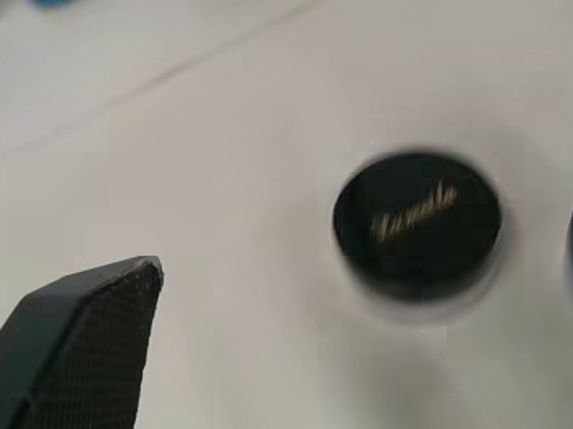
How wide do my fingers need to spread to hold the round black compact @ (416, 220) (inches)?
2.0
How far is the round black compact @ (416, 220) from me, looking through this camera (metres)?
0.195
